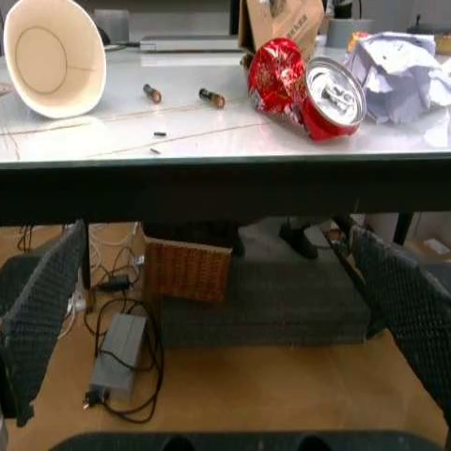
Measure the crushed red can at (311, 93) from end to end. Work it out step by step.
Physical size: about 11.6 cm
Edge pixels: (252, 61), (361, 120)
Size in pixels = sqrt((361 - 252)^2 + (120 - 61)^2) = 124 px
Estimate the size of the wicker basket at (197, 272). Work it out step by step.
Physical size: about 29.3 cm
Edge pixels: (145, 265), (227, 277)
Size in pixels = sqrt((227 - 145)^2 + (277 - 265)^2) = 83 px
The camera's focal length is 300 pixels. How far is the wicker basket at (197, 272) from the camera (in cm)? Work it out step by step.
Depth = focal length * physical size / size in pixels = 300 * 29.3 / 83 = 105.9 cm
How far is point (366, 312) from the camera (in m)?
1.09
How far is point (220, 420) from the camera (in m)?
0.93
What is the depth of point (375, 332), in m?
1.13
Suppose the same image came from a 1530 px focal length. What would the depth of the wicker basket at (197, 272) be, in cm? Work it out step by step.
Depth = focal length * physical size / size in pixels = 1530 * 29.3 / 83 = 540.1 cm
